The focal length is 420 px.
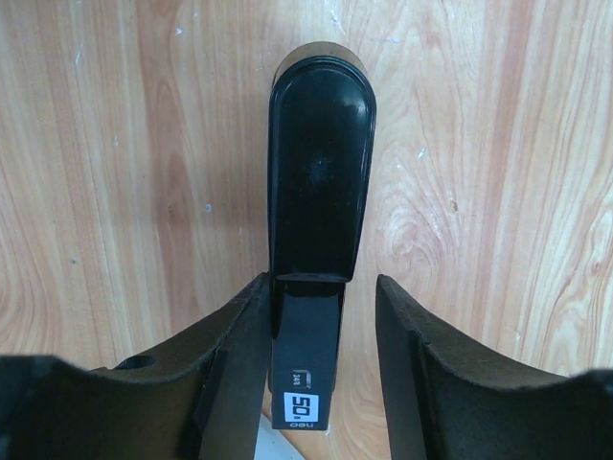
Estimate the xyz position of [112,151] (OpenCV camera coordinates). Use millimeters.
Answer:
(-79, -32, 172)

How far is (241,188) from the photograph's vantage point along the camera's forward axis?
0.176m

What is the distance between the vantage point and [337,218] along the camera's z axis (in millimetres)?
113

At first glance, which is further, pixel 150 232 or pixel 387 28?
pixel 150 232

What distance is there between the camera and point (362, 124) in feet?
0.335

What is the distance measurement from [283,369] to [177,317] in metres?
0.069

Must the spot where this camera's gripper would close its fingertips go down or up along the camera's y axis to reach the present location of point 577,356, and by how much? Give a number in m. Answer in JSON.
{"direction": "down", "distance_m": 0.044}

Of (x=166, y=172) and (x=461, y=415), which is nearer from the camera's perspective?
(x=461, y=415)

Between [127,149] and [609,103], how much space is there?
20.0 cm

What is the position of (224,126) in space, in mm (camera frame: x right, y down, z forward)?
(-33, -42, 169)

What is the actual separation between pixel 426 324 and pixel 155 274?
0.131 m

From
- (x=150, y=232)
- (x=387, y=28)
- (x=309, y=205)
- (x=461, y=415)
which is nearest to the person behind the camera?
(x=461, y=415)

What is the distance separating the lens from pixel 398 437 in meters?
0.101

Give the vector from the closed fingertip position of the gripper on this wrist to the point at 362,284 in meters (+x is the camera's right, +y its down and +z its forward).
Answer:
(0.019, 0.006, 0.038)

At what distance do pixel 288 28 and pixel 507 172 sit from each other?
108 millimetres

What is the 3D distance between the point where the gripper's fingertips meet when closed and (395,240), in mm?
48

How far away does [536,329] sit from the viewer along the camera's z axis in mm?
193

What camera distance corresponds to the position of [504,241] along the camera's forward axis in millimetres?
181

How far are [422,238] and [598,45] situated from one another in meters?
0.104

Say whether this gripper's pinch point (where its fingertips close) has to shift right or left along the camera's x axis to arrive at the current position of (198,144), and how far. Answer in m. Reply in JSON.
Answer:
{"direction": "left", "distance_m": 0.050}

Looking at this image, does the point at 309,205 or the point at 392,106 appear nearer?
the point at 309,205

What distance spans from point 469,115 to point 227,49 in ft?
0.330

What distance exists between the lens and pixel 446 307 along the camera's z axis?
19.0cm

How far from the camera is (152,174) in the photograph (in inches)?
6.88

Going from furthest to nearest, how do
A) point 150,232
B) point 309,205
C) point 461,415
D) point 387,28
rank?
point 150,232
point 387,28
point 309,205
point 461,415

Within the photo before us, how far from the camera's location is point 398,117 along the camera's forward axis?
0.550ft

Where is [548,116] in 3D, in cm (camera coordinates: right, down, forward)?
(10.1, -4.7, 16.7)
